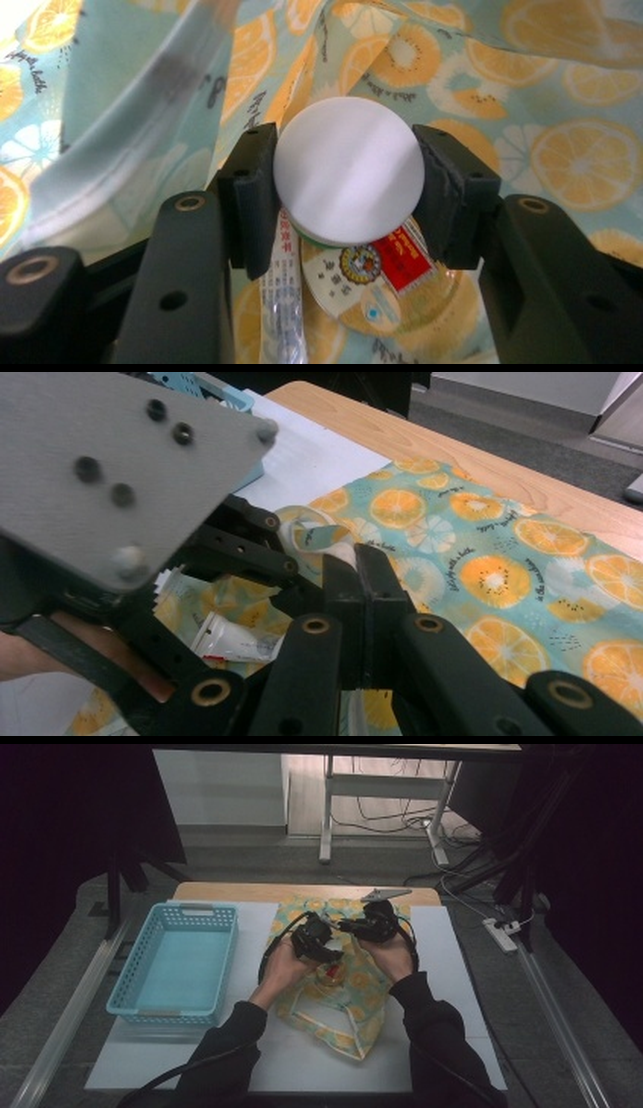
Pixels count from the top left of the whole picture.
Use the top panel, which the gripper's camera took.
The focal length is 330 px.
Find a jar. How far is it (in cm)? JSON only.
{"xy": [348, 182], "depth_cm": 8.0}
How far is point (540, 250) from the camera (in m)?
0.060
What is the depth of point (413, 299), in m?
0.134
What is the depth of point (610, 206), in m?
0.163
